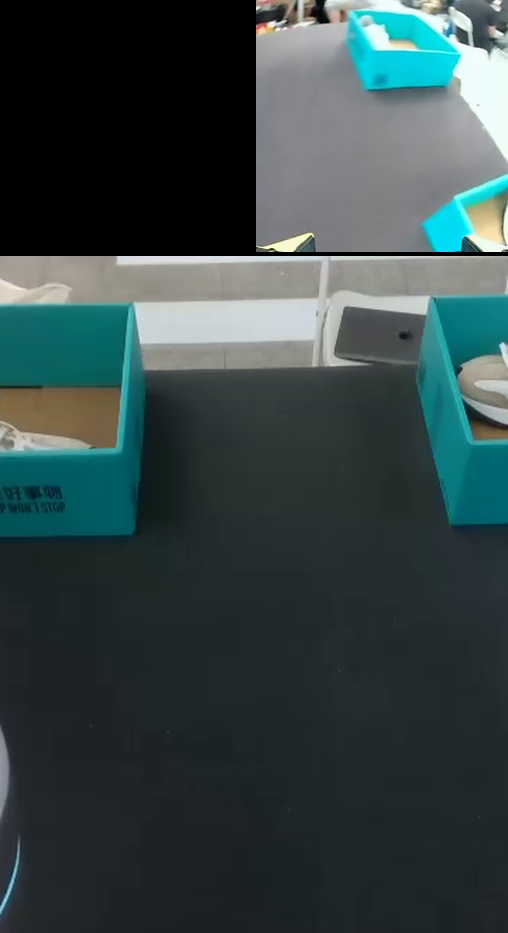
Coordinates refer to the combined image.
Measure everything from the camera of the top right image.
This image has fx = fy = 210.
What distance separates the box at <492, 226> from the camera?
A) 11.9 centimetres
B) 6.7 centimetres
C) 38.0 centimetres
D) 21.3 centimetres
C
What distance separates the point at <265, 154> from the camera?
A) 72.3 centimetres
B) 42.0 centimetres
B
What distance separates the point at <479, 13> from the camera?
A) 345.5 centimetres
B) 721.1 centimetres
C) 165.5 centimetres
C
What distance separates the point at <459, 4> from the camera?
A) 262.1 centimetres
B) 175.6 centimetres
B
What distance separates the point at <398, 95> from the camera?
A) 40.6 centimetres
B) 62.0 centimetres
B
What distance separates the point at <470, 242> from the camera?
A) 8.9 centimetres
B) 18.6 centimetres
A
